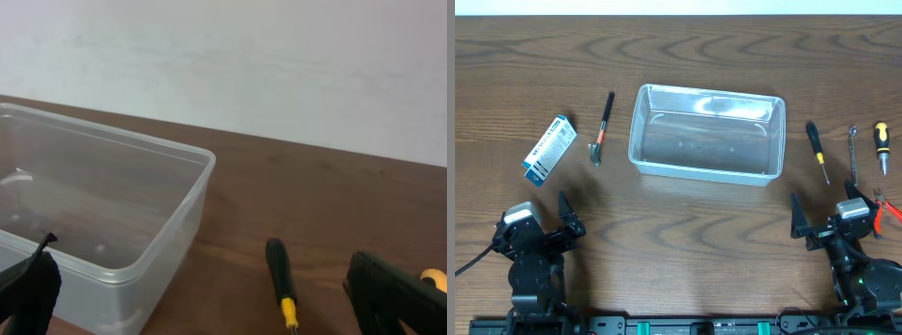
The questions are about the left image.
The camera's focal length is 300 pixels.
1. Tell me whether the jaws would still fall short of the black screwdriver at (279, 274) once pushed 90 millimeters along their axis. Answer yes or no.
Yes.
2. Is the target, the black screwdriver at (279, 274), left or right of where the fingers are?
Right.
